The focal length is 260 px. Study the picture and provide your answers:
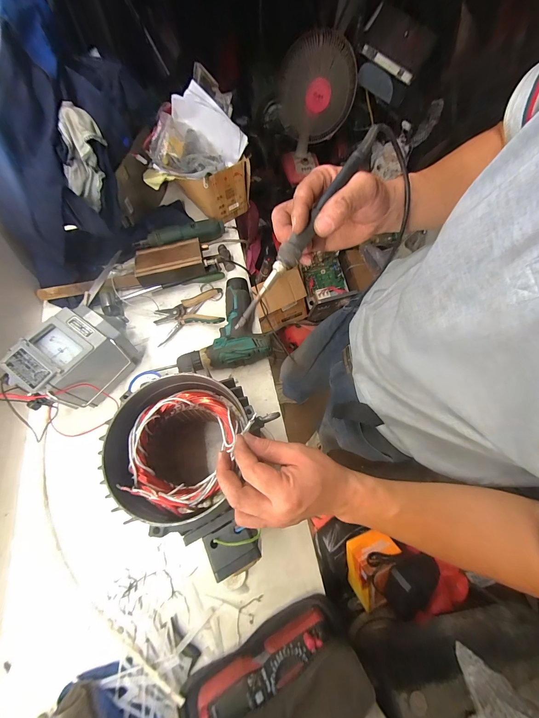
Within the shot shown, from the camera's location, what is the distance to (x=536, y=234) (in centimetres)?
18.4

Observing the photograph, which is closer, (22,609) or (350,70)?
(22,609)

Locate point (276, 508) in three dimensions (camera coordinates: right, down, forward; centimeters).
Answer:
(0.6, 13.8, 24.2)

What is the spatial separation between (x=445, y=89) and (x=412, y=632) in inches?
102.89

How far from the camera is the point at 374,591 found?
0.585m

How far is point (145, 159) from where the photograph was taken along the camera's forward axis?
0.560 metres

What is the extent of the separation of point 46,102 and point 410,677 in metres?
1.154

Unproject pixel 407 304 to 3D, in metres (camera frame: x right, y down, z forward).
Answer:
(0.160, -0.064, 0.304)

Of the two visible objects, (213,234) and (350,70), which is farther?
(350,70)

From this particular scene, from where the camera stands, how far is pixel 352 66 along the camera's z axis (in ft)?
4.235

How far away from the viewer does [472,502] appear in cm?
28.2

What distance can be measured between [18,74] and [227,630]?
882mm

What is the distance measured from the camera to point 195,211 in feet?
2.452

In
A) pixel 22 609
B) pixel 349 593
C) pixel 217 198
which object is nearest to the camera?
pixel 22 609

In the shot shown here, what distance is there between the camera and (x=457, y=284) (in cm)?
24.9

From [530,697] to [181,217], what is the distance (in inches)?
43.22

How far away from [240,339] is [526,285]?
1.353 feet

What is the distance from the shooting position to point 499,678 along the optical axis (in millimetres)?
368

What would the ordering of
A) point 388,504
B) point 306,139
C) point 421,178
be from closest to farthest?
1. point 388,504
2. point 421,178
3. point 306,139

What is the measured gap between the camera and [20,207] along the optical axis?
0.475 meters

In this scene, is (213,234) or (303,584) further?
(213,234)

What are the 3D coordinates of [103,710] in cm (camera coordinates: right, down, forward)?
(-21.2, 44.9, 33.4)

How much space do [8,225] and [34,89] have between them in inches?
9.05
